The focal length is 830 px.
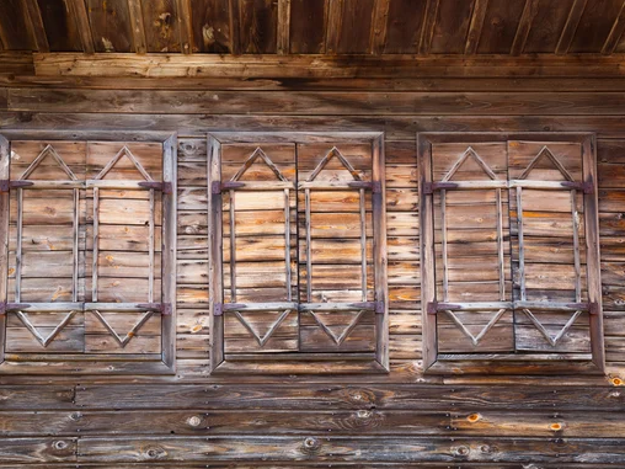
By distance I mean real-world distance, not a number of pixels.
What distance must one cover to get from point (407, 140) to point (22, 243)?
10.2 ft

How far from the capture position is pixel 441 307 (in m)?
6.39

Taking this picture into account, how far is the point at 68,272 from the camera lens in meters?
6.28

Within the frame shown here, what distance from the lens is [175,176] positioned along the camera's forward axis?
6.49 m

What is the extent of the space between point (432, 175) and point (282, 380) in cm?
199

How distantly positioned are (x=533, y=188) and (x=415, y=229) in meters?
0.98

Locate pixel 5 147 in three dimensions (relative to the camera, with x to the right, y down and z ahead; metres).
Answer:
(-2.38, -0.68, 6.42)

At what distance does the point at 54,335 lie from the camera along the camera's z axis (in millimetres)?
6221

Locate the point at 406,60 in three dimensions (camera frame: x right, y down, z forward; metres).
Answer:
(0.75, -1.39, 6.67)

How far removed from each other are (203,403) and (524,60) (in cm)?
372

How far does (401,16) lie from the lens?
6.35 metres

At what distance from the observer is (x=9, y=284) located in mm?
6273

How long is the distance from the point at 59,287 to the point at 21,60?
184 centimetres

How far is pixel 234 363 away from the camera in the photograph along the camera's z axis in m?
6.33

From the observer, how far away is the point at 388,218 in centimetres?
655

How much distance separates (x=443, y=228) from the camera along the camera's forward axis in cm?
650

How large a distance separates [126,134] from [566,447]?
165 inches

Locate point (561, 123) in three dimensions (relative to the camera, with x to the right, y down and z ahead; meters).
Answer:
(2.01, -0.89, 6.74)
